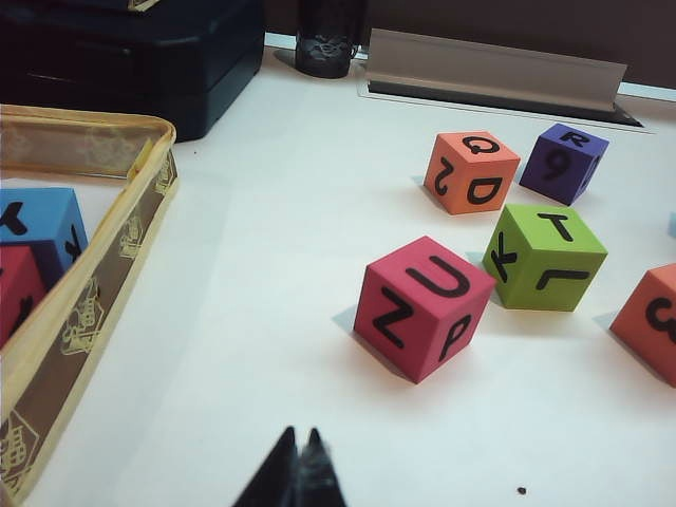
Input: I need to know: is the point at (x=308, y=216) over 20 centimeters from the camera?
Output: yep
Input: The point at (x=169, y=87) or the point at (x=354, y=19): which one is nearer the camera?
Output: the point at (x=169, y=87)
Input: Camera distance of the point at (x=261, y=389)? Use cm. Round it.
Output: 24 centimeters
Input: Say whether the point at (x=322, y=360) sits closer to the lens than the point at (x=288, y=225) does.
Output: yep
Input: depth from camera for the point at (x=567, y=423)
Use cm. Round it.
Output: 25 centimeters
Input: Distance between the point at (x=261, y=389) and the point at (x=308, y=216) please
Use cm. Round it.
Output: 16 centimeters
